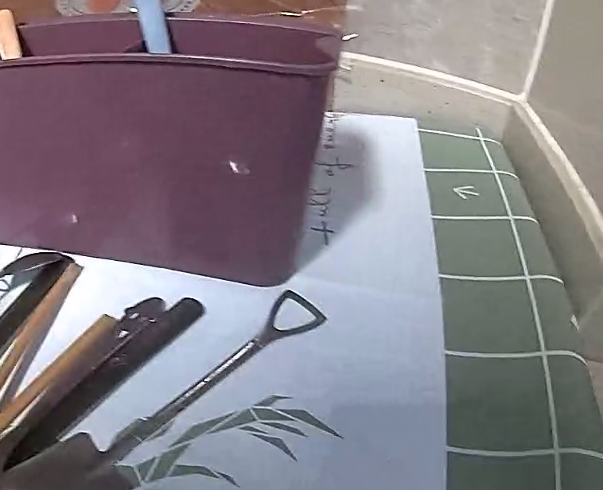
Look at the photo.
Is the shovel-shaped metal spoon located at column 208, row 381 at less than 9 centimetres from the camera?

no

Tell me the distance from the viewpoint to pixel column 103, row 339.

19.4 centimetres

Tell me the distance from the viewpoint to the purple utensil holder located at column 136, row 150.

19.2 centimetres

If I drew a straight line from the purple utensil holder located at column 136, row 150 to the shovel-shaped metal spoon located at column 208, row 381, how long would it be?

9.9 centimetres

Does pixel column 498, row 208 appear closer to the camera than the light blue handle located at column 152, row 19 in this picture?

no

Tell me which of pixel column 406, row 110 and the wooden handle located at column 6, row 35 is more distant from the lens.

pixel column 406, row 110

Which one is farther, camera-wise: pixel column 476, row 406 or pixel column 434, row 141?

pixel column 434, row 141

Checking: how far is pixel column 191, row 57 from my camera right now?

16.5 centimetres

